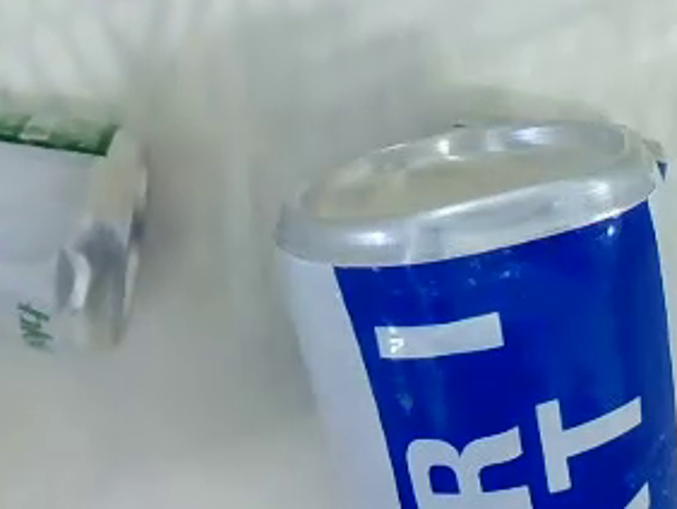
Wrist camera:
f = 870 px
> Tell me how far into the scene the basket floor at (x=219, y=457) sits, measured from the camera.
Around 9.3 inches.
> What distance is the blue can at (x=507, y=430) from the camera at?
Around 3.9 inches.
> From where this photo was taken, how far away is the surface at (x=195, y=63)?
Around 8.4 inches.
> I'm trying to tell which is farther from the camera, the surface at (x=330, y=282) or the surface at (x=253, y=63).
The surface at (x=253, y=63).
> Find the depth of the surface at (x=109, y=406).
Around 9.0 inches.
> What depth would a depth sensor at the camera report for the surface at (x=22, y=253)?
Around 7.7 inches.
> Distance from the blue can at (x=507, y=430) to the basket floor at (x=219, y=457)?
Around 5.9 inches.
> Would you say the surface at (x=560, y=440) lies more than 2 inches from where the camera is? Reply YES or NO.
YES.
